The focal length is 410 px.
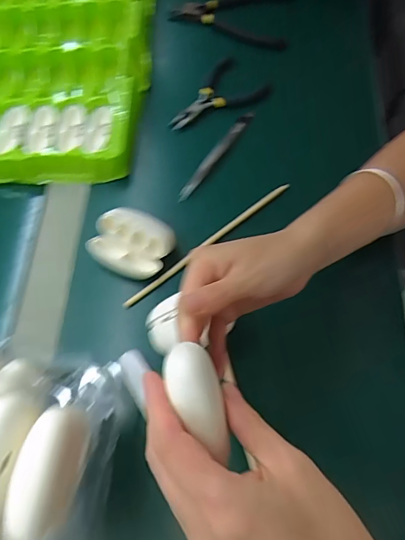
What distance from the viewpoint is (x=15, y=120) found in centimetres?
42.7

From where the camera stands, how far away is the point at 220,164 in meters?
0.423

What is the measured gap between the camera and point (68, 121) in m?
0.422

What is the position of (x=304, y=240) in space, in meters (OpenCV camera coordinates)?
(0.069, -0.020, 0.284)

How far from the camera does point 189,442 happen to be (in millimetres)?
185

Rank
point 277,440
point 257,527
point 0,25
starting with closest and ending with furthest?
point 257,527
point 277,440
point 0,25

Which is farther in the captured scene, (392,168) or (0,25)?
(0,25)

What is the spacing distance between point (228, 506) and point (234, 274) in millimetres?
129

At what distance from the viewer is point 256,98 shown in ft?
1.503

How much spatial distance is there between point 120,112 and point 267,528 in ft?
1.303

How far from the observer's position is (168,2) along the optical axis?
20.03 inches

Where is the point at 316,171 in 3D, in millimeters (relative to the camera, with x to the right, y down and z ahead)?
(127, -110, 462)

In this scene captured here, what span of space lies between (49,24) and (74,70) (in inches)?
3.97

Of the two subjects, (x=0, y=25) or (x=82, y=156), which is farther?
(x=0, y=25)

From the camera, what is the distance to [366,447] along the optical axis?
1.196ft

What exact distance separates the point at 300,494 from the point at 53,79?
49.5cm

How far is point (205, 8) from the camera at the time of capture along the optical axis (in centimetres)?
50.4

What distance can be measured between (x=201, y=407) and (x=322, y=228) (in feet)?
0.528

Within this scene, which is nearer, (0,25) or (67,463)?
(67,463)

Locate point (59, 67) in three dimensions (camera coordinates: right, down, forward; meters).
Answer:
(-0.165, -0.232, 0.470)

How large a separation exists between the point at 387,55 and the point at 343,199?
1.174 ft

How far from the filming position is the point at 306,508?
178mm

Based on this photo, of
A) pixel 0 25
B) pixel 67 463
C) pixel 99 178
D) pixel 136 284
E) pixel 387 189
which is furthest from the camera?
pixel 0 25
